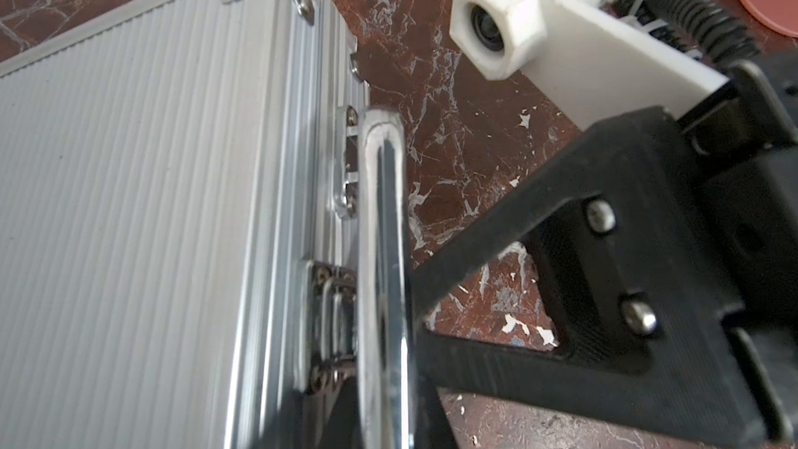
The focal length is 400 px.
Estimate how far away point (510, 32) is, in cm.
12.8
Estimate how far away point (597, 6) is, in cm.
13.5
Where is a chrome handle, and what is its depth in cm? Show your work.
Position in the image: (384, 338)
Opposite edges: (357, 319), (410, 316)
Apparent span = √((410 − 357)² + (319 − 316)²) = 53 px
True span ≈ 1.0 cm
Distance = focal length × true span / apparent span = 400 × 1.0 / 53 = 7.5 cm
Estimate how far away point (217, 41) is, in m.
0.113
